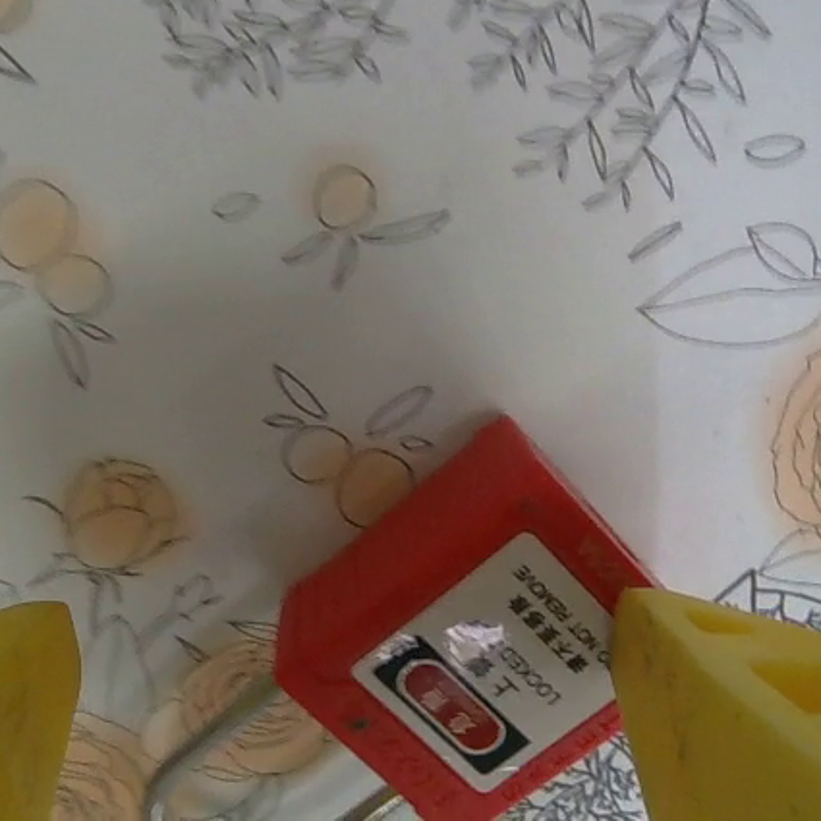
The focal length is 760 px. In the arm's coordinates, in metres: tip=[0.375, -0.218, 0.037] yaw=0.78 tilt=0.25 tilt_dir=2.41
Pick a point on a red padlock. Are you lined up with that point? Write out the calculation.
Red padlock: pixel (474, 650)
Where the gripper would land: (339, 625)
Offset right in the picture ≈ 0.017 m
Offset up in the picture ≈ -0.003 m
Picture right, in the arm's axes = (cos(yaw), sin(yaw)) = (cos(0.78), sin(0.78)) = (0.711, 0.703)
Picture up, in the arm's axes = (-sin(yaw), cos(yaw)) = (-0.703, 0.711)
Move = offset right * picture right + offset up * picture up = 0.017 * (0.711, 0.703) + (-0.003) * (-0.703, 0.711) = (0.014, 0.010) m
Target = tip + move = (0.375, -0.218) + (0.014, 0.010) = (0.389, -0.208) m
Length of the move = sqrt(0.014^2 + 0.010^2) = 0.017 m
Lined up (within 0.02 m)? 0.017 < 0.02, so yes
